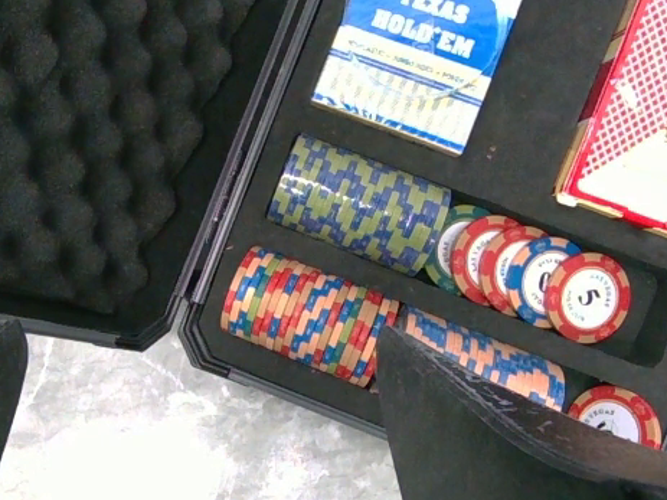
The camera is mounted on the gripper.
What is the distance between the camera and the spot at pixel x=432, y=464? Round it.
Roughly 11 centimetres from the viewpoint.

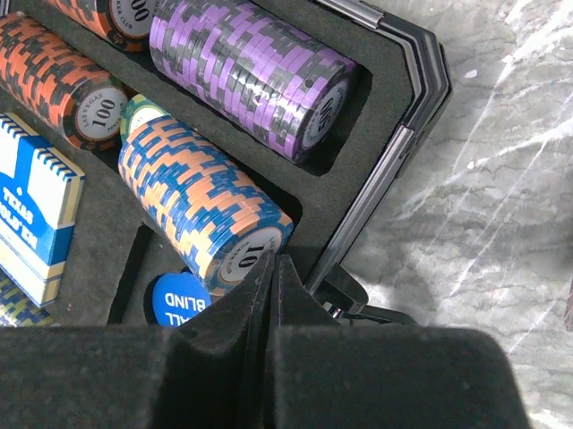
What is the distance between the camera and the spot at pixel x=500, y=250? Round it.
Roughly 16 centimetres from the viewpoint.

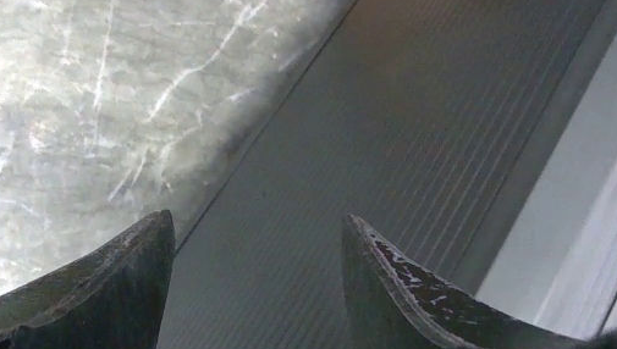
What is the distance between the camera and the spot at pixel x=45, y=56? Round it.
Roughly 30 centimetres from the viewpoint.

